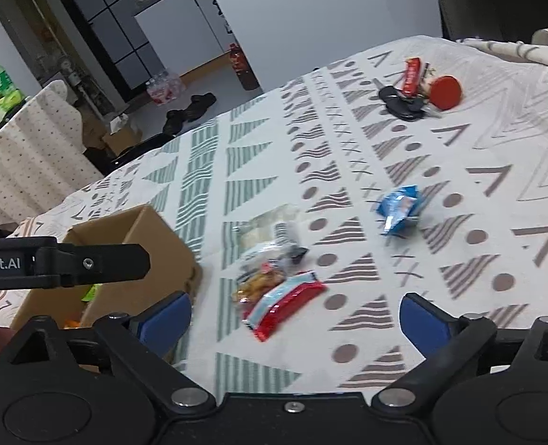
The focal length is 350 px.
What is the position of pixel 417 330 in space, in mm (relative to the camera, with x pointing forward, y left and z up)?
(107, -47, -37)

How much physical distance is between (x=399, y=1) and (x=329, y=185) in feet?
4.52

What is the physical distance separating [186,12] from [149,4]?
0.31 meters

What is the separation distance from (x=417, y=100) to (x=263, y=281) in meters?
0.29

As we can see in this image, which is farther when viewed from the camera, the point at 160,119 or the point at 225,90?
the point at 160,119

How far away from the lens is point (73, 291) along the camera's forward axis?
36.7cm

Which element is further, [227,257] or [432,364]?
[227,257]

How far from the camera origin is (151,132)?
2.22 metres

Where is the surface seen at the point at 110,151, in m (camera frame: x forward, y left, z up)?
(2.028, 1.034, 0.438)

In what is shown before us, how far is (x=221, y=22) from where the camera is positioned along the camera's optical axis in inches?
93.79

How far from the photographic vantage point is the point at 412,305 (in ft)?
0.36

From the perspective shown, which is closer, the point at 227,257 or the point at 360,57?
the point at 227,257

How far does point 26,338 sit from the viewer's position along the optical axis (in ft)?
0.23

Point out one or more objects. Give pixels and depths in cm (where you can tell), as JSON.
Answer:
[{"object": "red-and-blue bar", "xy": [284, 299], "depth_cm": 28.0}, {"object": "cardboard box", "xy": [152, 273]}, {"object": "blue packet", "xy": [400, 207], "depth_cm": 27.8}, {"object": "orange snack bag", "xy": [258, 278], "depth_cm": 29.9}, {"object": "red disc", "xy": [446, 92], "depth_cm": 36.2}]

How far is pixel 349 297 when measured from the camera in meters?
0.27

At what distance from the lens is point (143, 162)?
26.74 inches

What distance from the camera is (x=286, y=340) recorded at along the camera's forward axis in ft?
0.88

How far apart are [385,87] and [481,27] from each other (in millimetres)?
264
